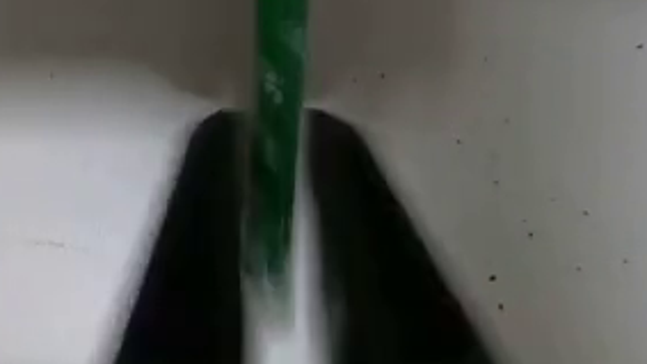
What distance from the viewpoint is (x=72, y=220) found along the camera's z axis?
15.4cm

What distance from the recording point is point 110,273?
6.30 inches

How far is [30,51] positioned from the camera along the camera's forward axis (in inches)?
5.32

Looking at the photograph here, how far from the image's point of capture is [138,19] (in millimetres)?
134

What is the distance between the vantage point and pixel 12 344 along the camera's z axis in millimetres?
166

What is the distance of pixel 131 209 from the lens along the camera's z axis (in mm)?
153

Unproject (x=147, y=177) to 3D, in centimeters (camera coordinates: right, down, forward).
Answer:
(-3.6, -0.1, 15.1)

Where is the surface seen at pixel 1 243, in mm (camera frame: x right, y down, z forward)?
(-69, 13, 154)

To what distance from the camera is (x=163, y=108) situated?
0.471 ft

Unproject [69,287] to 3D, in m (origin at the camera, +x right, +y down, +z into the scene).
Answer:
(-0.056, 0.023, 0.161)

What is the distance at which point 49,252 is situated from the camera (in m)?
0.157

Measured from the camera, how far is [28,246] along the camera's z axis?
0.508 feet
